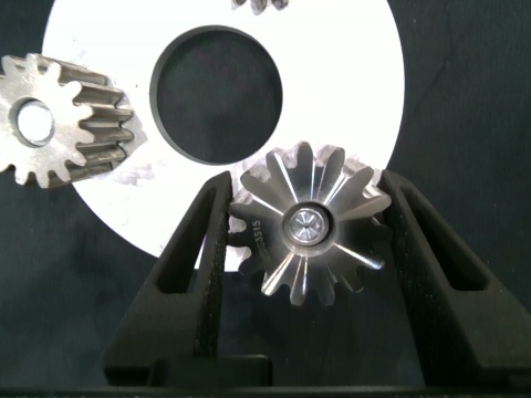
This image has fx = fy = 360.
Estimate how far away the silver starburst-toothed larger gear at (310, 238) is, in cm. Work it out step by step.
Real span ≈ 4.3 cm
Edges: (310, 148), (310, 289)
Apparent span = 289 - 148 = 141 px
Distance = focal length * real span / apparent span = 360 * 4.3 / 141 = 11.0 cm
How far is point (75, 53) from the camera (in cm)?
13.6
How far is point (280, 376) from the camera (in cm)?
16.1
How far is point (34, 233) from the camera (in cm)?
16.0
